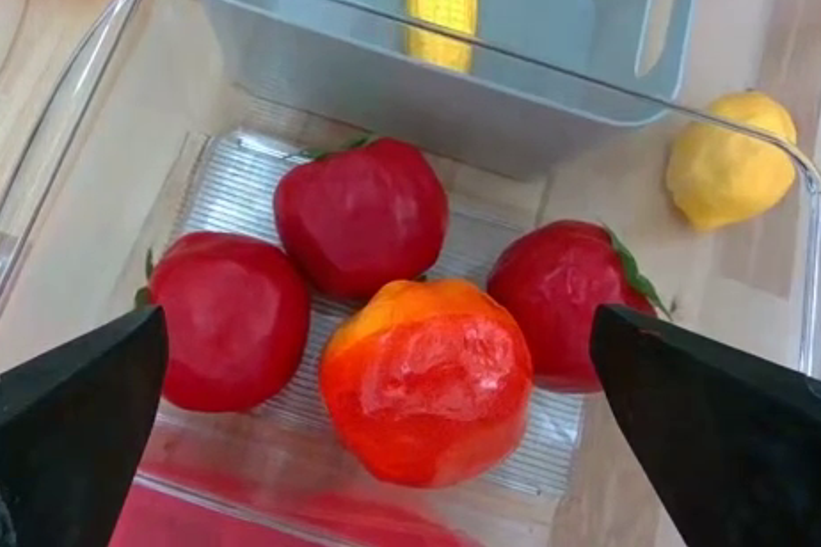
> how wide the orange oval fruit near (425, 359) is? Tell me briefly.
Around 7.1 cm, I'd say.
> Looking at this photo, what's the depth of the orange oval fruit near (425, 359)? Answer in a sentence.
Its depth is about 18.4 cm.
